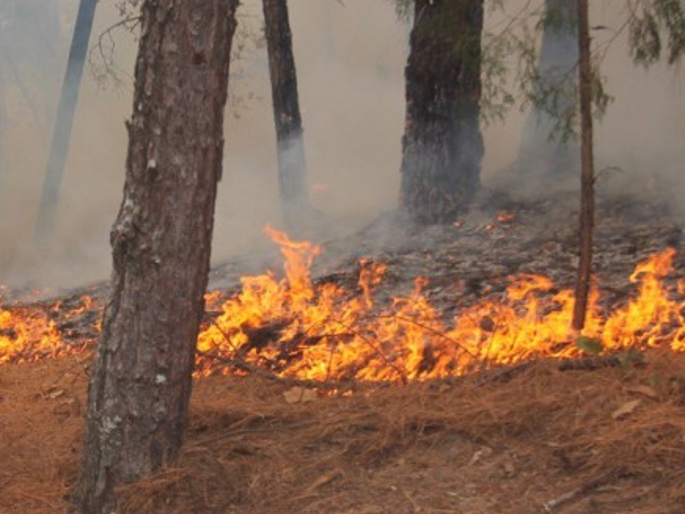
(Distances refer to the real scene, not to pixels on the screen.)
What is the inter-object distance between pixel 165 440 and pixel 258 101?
23.8 meters

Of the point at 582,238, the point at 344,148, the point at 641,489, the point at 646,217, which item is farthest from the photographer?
the point at 344,148

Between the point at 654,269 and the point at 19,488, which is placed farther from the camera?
the point at 654,269

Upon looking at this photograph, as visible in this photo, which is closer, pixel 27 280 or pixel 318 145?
pixel 27 280

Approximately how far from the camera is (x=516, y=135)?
1778cm

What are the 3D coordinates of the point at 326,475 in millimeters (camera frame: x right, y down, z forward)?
(-84, 1065, 4238)

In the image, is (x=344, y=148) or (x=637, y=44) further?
(x=344, y=148)

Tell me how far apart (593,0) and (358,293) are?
10.4 m

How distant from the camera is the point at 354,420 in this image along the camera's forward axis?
4644 mm

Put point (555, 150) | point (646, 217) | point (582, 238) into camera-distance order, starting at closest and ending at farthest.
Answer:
point (582, 238)
point (646, 217)
point (555, 150)

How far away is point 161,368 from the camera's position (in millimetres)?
4096

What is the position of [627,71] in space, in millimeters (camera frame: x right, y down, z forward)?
(4735, -3100, 15347)

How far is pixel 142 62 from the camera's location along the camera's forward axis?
12.8 ft

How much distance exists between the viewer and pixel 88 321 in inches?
345

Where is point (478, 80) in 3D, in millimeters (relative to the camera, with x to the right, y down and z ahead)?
(1312, -1722, 8809)

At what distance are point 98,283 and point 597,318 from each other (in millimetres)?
6482

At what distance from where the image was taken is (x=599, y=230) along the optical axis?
872 cm

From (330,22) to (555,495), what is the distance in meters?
23.1

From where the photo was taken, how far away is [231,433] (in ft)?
15.4

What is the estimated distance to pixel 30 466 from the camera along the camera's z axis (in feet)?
15.5

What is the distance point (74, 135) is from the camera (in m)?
26.0

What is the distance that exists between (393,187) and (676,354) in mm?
10639

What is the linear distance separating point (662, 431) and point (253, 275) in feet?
18.5
